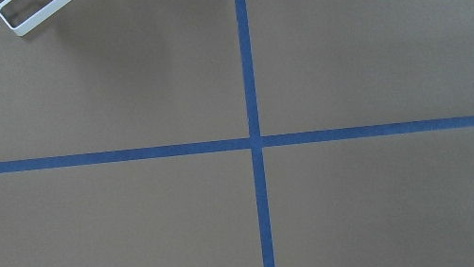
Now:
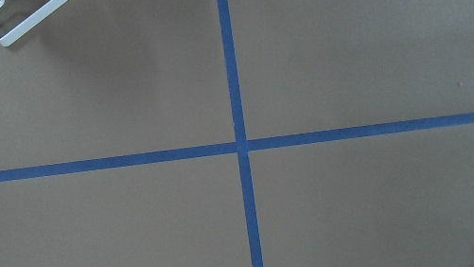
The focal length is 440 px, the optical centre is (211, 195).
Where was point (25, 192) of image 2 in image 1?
[36, 183]
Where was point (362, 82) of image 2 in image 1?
[379, 81]
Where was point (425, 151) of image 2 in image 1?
[440, 152]
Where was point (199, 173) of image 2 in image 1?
[212, 168]
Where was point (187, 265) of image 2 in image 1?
[198, 260]
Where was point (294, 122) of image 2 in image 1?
[309, 119]
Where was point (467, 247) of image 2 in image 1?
out of view
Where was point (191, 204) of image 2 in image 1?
[203, 199]
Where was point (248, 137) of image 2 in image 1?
[262, 133]
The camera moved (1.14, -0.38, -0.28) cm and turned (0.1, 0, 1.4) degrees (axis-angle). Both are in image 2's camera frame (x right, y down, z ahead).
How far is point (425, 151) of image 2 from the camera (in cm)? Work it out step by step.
Match in image 1: (440, 152)
Lens distortion: small
Without the rotation = (440, 152) rotated by (-0.1, 0, -1.4) degrees = (439, 147)
Disparity in x = 439 - 425 = 14 px
Pixels from centre = 439 - 211 = 228 px
Depth = (focal length × move right - pixels from centre × move ahead) / disparity = (440 × 1.14 - 228 × (-0.28)) / 14 = (501.6 - (-63.84)) / 14 = 565.44 / 14 = 40.4 cm
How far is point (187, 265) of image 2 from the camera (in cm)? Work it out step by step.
Match in image 1: (198, 260)
Lens distortion: small
Without the rotation = (198, 260) rotated by (-0.1, 0, -1.4) degrees = (200, 261)
Disparity in x = 200 - 187 = 13 px
Pixels from centre = 200 - 211 = -11 px
Depth = (focal length × move right - pixels from centre × move ahead) / disparity = (440 × 1.14 - (-11) × (-0.28)) / 13 = (501.6 - 3.08) / 13 = 498.52 / 13 = 38.3 cm
